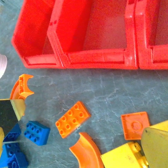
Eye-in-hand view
Q: Between the flat orange brick seen at (x=72, y=122) and the yellow brick seen at (x=122, y=159), which sits closer to the tool tip?
A: the yellow brick
Q: Which way must you shift to be aligned with the orange square plate seen at (x=135, y=124): left or right?
A: right
Q: Along the line the hand is pointing, how far ahead of the fingertips does the orange square plate seen at (x=135, y=124) lie?
A: 64mm
